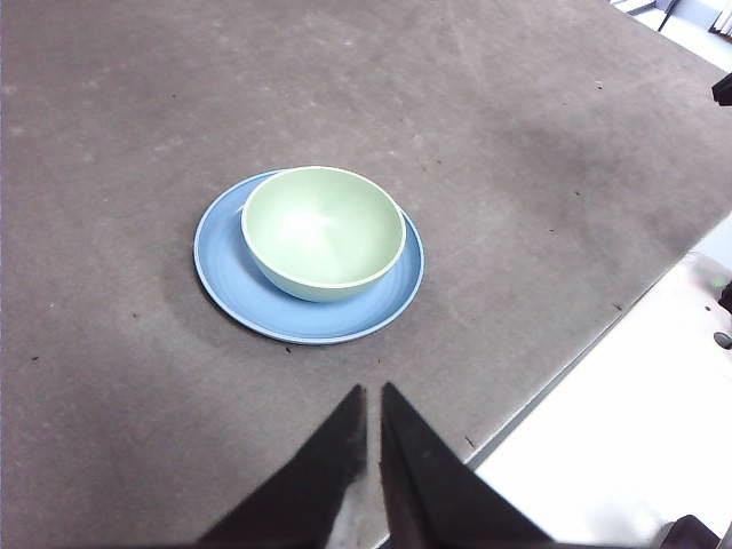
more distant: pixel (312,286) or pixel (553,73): Pixel (553,73).
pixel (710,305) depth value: 0.529 m.
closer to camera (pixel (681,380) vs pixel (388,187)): Pixel (681,380).
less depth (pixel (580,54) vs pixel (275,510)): Pixel (275,510).
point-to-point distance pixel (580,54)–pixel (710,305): 0.485 m.
